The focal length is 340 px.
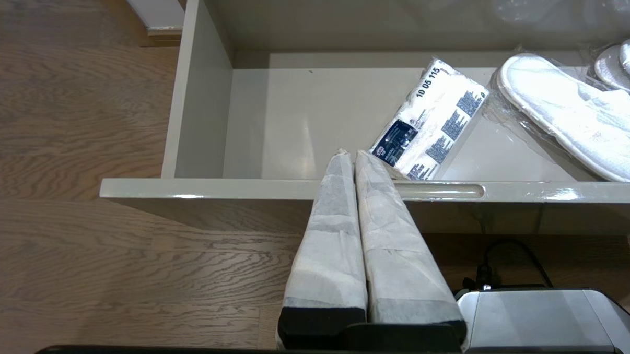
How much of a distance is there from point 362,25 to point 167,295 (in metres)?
0.752

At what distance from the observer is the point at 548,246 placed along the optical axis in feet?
2.674

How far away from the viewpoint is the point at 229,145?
0.529 metres

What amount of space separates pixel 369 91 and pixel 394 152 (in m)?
0.125

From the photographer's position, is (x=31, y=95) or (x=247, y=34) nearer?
(x=247, y=34)

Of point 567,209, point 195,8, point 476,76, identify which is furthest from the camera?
point 476,76

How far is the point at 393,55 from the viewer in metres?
0.559

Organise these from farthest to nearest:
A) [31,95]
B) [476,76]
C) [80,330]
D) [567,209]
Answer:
[31,95]
[80,330]
[476,76]
[567,209]

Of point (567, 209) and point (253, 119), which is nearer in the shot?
point (567, 209)

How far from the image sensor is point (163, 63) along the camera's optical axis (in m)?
1.045

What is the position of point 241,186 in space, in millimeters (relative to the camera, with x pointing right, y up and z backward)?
(-63, -8, -295)

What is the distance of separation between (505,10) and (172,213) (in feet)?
1.685

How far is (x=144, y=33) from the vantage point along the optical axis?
3.493 ft

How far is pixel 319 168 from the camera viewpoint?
509 mm

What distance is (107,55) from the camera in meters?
1.068

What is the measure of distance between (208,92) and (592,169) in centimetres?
53.3

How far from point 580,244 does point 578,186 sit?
0.703m

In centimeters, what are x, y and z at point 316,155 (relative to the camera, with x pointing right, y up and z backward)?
(0.2, 3.3, -51.7)

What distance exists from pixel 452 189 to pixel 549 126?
1.000 feet

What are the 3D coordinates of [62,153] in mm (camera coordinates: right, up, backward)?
(-720, 66, -978)

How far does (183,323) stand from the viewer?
817 mm

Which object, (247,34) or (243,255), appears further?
(243,255)

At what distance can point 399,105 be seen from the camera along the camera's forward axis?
1.750 ft
